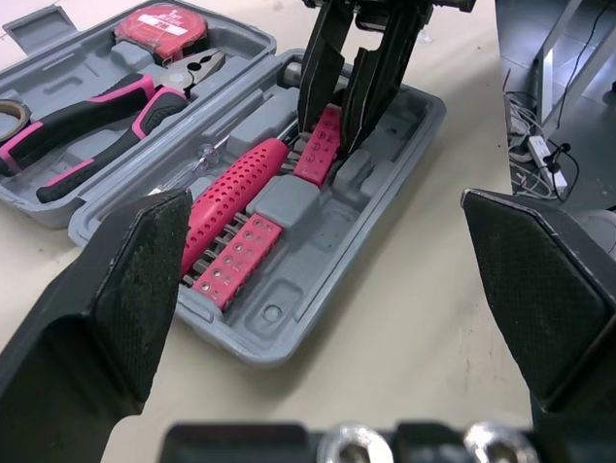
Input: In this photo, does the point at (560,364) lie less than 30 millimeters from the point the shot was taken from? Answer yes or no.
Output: No
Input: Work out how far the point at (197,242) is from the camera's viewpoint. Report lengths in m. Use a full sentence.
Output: The estimated depth of the point at (197,242) from the camera is 0.171 meters.
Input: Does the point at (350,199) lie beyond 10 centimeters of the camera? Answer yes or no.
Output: Yes
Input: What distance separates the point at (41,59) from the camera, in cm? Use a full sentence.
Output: Relative to the camera, the point at (41,59) sits at a depth of 24.2 centimeters.
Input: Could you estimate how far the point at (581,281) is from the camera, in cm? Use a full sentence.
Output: Seen from the camera, the point at (581,281) lies at a depth of 6.0 centimeters.
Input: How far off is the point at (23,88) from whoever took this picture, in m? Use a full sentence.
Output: Relative to the camera, the point at (23,88) sits at a depth of 0.235 meters.
